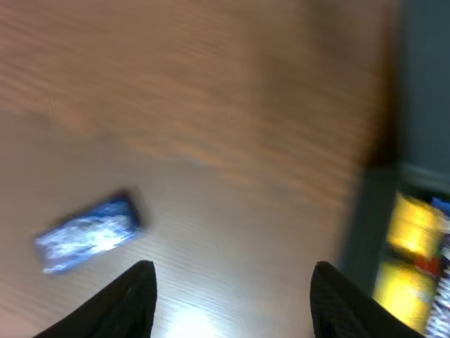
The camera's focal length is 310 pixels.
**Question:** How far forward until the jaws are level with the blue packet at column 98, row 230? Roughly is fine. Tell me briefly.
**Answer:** Around 6 in forward.

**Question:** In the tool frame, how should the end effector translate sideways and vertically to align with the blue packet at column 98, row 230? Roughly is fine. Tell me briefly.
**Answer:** Move 4 in left and 4 in down.

